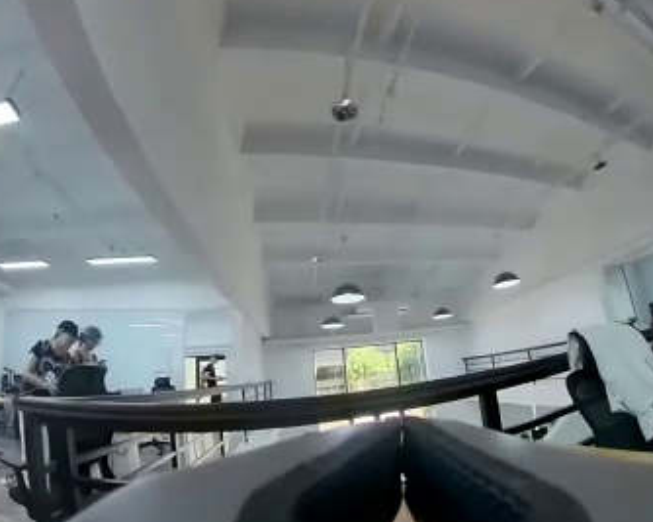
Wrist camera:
larger camera distance pixel [634, 96] or pixel [648, 350]	pixel [634, 96]
depth reading for pixel [370, 272]	6.23 meters
distance pixel [648, 350] to pixel [634, 96]	3.81 meters
